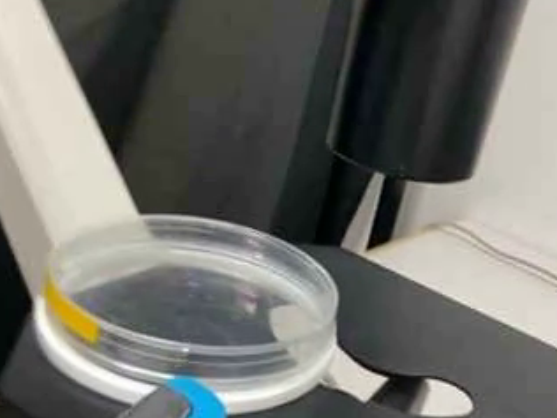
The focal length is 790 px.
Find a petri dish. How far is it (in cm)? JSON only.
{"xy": [152, 300], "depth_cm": 25.7}
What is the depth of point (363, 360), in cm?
28.6
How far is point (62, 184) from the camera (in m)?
0.30
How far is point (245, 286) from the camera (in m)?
0.28
